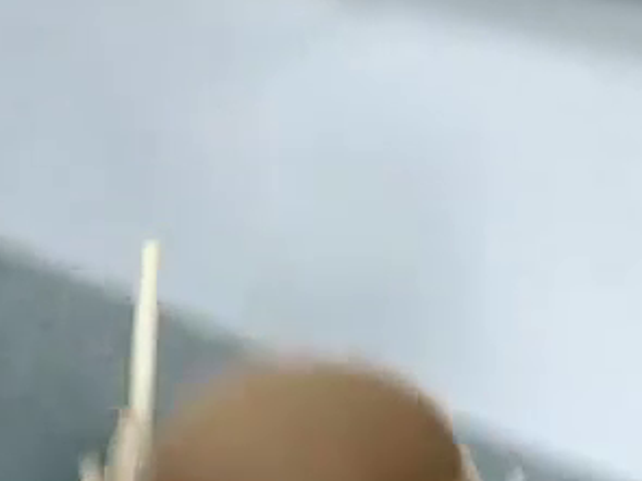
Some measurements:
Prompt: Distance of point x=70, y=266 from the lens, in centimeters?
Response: 57.3

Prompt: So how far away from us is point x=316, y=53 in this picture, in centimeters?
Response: 41.7

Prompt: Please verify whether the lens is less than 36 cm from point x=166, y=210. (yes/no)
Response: no

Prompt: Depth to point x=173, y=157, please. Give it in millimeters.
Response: 488

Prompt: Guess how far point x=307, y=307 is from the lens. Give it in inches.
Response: 19.5

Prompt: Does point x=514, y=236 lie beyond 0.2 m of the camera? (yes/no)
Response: yes

